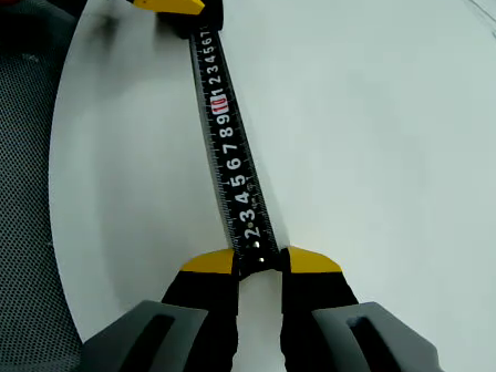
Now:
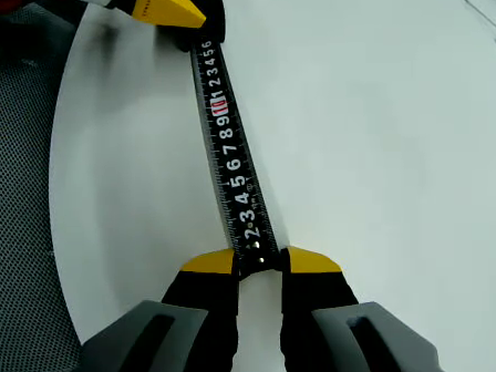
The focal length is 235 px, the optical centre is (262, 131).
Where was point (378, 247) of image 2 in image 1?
[375, 235]
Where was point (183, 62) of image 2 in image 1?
[181, 49]
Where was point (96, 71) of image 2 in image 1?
[97, 60]
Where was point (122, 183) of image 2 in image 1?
[121, 170]
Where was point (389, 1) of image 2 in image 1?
out of view
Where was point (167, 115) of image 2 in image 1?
[167, 103]
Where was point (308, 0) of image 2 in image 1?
out of view
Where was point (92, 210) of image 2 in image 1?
[91, 198]
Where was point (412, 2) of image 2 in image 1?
out of view
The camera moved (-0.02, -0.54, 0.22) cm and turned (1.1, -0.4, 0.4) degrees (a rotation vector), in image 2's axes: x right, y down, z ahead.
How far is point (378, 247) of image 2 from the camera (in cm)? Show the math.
Same point in image 1: (375, 235)
Lens distortion: too large to triangulate
Depth ≈ 12.1 cm
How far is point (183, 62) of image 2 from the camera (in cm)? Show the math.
Same point in image 1: (181, 49)
Lens distortion: too large to triangulate
Depth ≈ 17.4 cm
